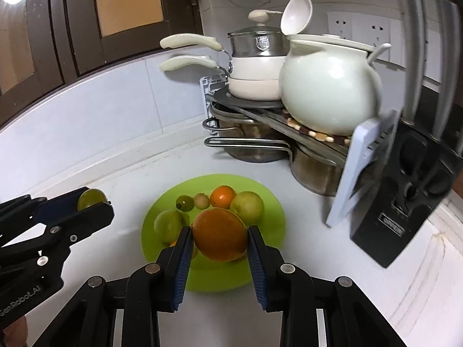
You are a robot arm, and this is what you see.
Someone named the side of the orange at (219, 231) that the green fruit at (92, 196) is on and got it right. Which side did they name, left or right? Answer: left
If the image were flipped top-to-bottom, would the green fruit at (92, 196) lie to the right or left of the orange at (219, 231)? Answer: left
